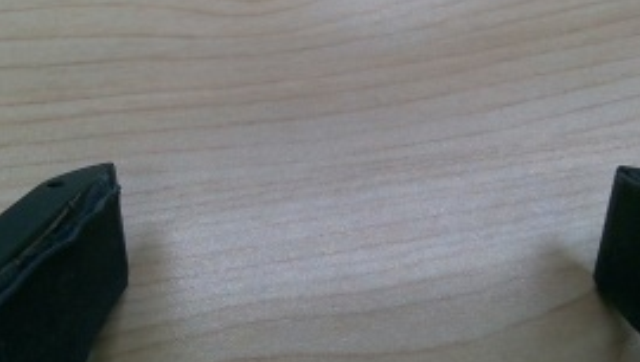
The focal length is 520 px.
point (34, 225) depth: 67 millimeters
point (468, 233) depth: 104 millimeters
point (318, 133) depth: 113 millimeters
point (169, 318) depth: 96 millimeters
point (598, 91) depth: 119 millimeters
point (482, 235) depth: 104 millimeters
